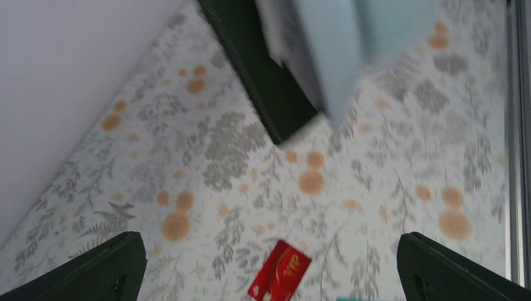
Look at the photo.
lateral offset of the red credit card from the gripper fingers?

11 mm right

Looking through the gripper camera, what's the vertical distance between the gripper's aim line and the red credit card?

243 mm down

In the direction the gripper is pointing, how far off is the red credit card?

185 mm

